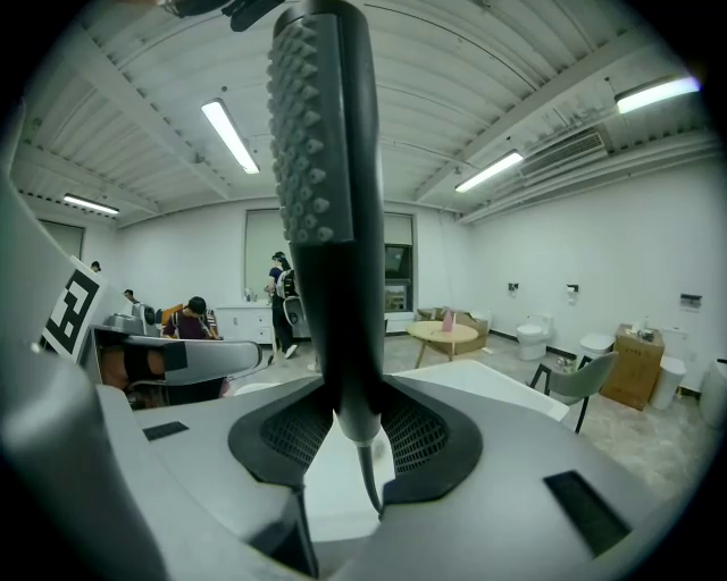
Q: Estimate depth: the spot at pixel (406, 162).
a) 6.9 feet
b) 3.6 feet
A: a) 6.9 feet
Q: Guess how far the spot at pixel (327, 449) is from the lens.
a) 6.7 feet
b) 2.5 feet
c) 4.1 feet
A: b) 2.5 feet
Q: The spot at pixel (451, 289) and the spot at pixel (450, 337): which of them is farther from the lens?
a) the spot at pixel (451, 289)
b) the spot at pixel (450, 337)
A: a) the spot at pixel (451, 289)
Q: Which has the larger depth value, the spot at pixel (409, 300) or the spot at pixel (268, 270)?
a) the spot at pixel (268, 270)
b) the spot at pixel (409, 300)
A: b) the spot at pixel (409, 300)
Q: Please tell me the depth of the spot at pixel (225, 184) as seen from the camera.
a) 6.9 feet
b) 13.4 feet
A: a) 6.9 feet
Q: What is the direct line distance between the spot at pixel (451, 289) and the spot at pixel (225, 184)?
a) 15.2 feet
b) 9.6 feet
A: a) 15.2 feet
